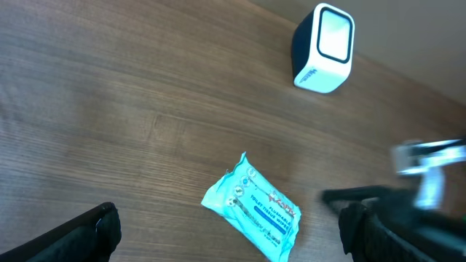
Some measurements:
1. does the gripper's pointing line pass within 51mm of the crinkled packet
no
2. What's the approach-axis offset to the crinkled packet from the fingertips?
146mm
